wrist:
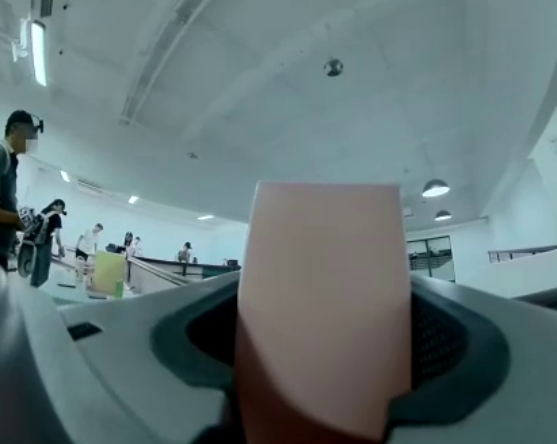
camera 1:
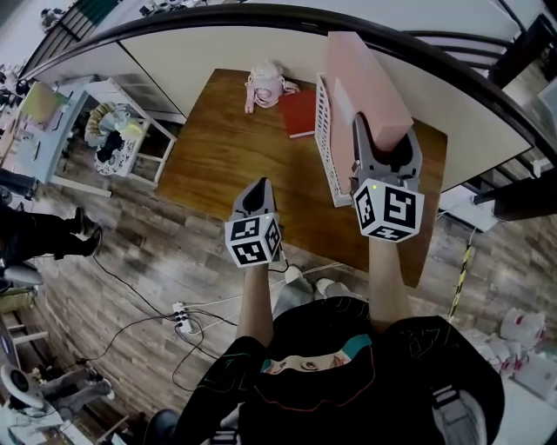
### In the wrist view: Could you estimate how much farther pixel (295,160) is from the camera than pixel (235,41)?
Around 9.1 ft.

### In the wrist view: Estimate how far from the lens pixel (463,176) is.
Around 12.6 ft.

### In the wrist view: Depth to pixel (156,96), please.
Around 9.6 ft.

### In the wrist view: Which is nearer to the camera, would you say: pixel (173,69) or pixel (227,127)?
Pixel (173,69).

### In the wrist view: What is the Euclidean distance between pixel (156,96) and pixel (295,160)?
Around 10.3 ft.

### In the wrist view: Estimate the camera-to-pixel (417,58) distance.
Around 5.4 ft.

